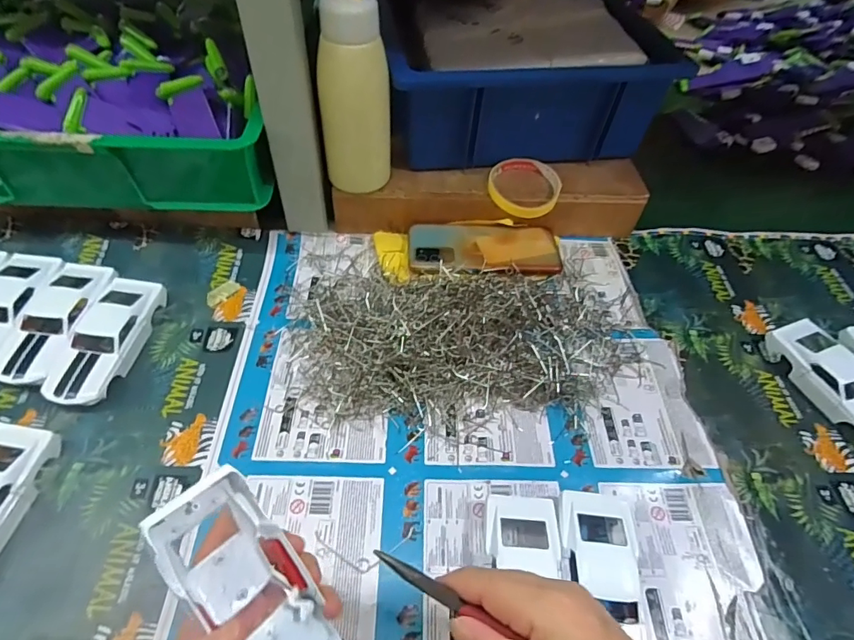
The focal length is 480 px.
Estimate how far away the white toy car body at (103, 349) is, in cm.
43.7
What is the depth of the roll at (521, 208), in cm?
52.7
